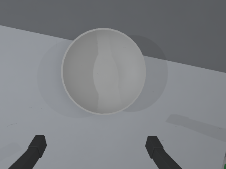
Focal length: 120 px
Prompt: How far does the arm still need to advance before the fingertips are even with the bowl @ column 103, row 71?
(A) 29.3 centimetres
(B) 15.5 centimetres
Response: B

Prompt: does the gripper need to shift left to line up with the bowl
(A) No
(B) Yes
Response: A

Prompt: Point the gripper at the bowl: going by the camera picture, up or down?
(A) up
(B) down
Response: A

